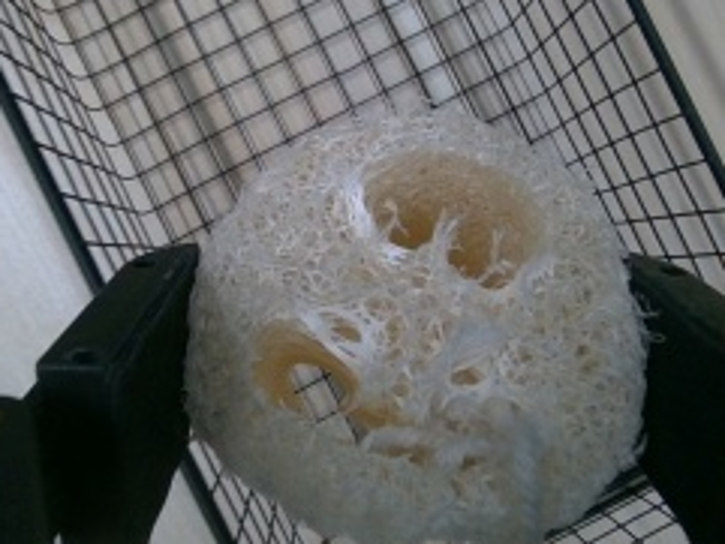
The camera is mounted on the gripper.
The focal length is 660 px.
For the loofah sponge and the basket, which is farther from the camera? the basket
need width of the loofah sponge about 5.8cm
